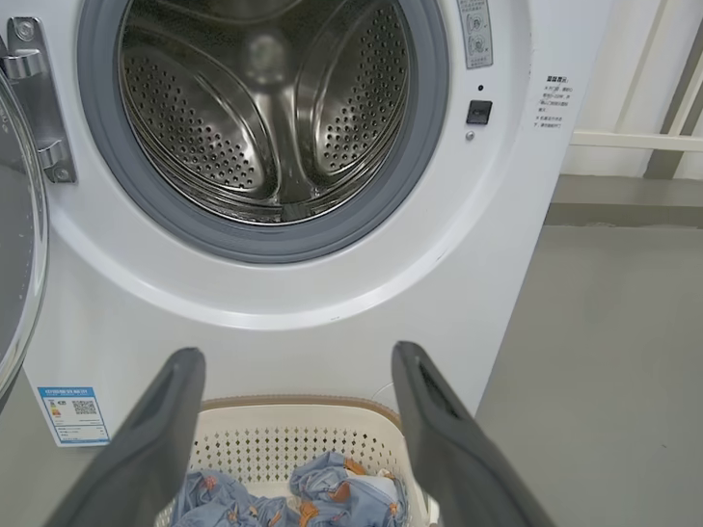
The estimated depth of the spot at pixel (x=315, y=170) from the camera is 0.80 meters.
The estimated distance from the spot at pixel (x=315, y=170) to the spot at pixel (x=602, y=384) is 0.60 meters.
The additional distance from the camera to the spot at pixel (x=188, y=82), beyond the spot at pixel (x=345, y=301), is 0.16 meters.
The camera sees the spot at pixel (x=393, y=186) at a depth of 0.48 meters.
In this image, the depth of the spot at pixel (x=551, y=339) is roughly 0.91 meters.
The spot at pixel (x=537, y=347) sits 0.89 meters from the camera.
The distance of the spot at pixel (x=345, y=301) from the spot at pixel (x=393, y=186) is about 0.14 meters.
